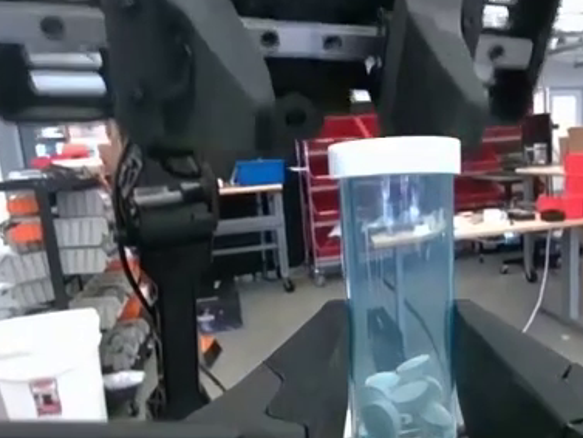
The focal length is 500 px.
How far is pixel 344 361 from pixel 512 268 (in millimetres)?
4678

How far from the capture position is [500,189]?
14.789ft

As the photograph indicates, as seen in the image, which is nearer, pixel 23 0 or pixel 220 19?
pixel 220 19

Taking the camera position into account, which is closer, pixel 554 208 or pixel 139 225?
pixel 139 225

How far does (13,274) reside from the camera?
2.44 m

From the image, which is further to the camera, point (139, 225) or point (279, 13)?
point (139, 225)

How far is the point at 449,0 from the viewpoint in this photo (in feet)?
0.48

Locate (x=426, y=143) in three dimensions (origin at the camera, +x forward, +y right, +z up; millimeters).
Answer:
(91, 25, 14)

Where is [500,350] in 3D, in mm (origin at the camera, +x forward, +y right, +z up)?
(74, 32, -20)

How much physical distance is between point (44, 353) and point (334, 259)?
2754mm

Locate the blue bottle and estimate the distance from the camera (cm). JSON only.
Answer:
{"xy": [396, 308], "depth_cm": 9.5}

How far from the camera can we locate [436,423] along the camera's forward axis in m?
0.09

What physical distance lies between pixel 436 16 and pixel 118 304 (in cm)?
282.0

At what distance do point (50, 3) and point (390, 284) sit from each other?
13.3cm

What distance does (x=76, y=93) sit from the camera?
0.566ft

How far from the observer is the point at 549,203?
272.3 centimetres

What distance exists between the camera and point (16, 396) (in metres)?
2.22

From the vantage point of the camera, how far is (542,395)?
0.06 meters
